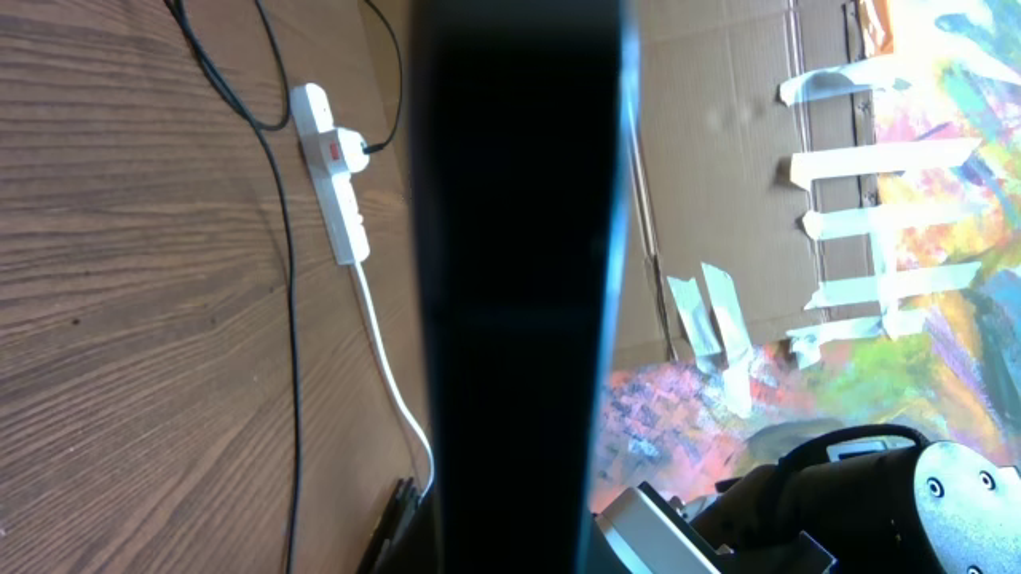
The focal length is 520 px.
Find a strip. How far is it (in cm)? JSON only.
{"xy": [902, 157], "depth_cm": 95.8}
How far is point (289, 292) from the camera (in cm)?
48.6
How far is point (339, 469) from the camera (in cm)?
50.9
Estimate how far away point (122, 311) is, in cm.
29.6
